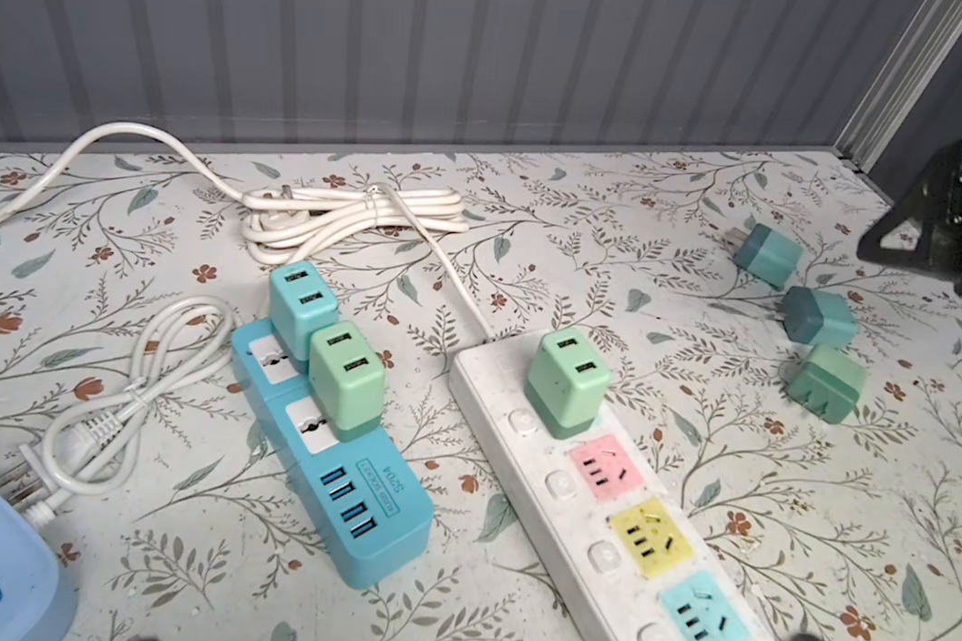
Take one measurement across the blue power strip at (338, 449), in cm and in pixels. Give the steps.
Real size ≈ 15.8 cm
Edge pixels: (269, 320), (400, 565)
Apparent size = √((400 − 269)² + (565 − 320)²) = 278 px
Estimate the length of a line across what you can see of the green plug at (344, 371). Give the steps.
Real size ≈ 5.7 cm
Edge pixels: (322, 327), (373, 428)
Apparent size = √((373 − 322)² + (428 − 327)²) = 113 px
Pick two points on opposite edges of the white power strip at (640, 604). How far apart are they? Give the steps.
Real size ≈ 8.1 cm
Edge pixels: (582, 636), (719, 563)
Apparent size = √((719 − 582)² + (636 − 563)²) = 155 px
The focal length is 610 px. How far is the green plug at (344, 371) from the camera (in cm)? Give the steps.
Distance from the camera = focal length × real size ÷ apparent size = 610 × 5.7 ÷ 113 = 30.8 cm
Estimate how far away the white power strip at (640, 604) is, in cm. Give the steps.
Distance from the camera = focal length × real size ÷ apparent size = 610 × 8.1 ÷ 155 = 31.9 cm
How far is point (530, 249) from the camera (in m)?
0.521
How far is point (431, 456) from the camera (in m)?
0.370
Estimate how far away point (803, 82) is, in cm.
72.9
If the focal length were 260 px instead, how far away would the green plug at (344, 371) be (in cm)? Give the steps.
Distance from the camera = focal length × real size ÷ apparent size = 260 × 5.7 ÷ 113 = 13.1 cm
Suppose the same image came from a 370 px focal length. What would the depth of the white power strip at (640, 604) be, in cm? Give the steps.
Distance from the camera = focal length × real size ÷ apparent size = 370 × 8.1 ÷ 155 = 19.3 cm
